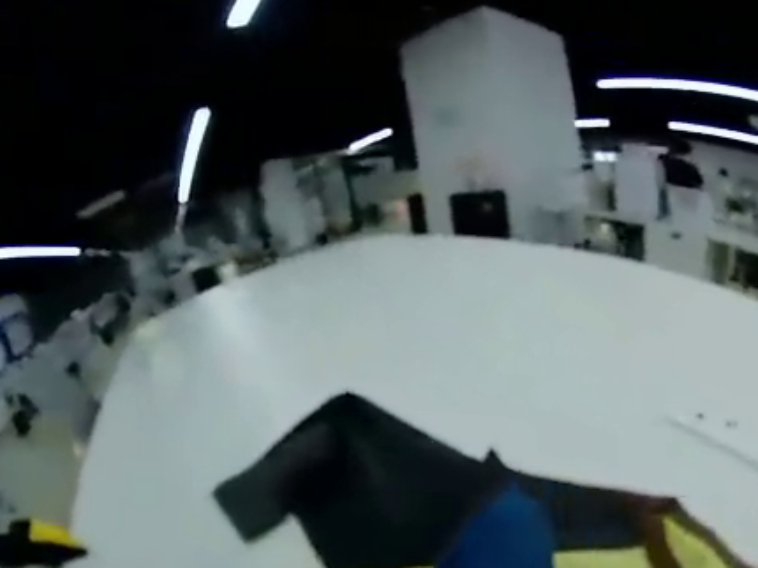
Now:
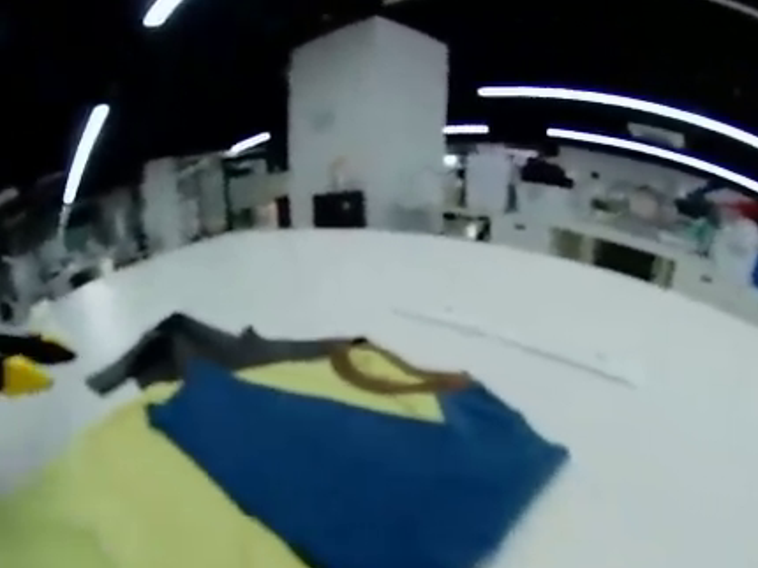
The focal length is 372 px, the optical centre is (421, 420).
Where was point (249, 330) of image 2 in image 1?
[491, 455]
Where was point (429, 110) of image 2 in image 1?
[555, 105]
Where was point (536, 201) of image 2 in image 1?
[691, 209]
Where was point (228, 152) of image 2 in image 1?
[346, 150]
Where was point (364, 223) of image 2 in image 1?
[507, 229]
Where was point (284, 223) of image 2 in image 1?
[419, 225]
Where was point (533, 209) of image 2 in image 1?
[686, 216]
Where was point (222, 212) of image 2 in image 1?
[348, 209]
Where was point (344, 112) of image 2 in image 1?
[470, 106]
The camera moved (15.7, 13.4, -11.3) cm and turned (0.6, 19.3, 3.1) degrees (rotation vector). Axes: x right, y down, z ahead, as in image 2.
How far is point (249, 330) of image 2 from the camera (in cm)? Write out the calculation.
Same point in image 1: (491, 455)
Lens distortion: too large to triangulate
Estimated depth ~ 38.7 cm
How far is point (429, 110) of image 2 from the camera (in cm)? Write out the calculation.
Same point in image 1: (555, 105)
Lens distortion: too large to triangulate
Estimated depth ~ 239.5 cm
